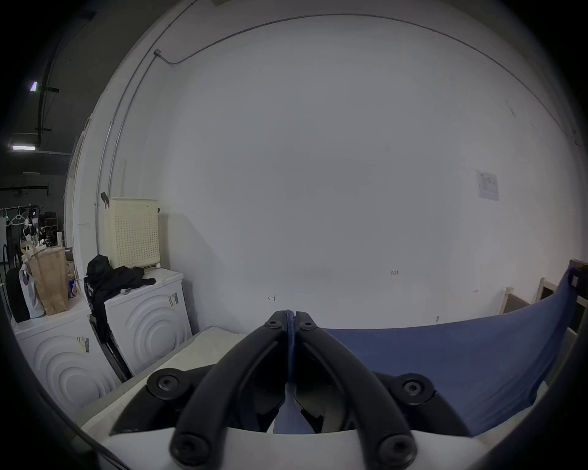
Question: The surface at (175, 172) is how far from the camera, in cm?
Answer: 106.5 cm

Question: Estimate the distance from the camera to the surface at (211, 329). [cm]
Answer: 90.6 cm

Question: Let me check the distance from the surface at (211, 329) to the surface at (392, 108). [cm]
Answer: 166.3 cm

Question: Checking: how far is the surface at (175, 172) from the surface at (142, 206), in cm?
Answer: 38.0 cm

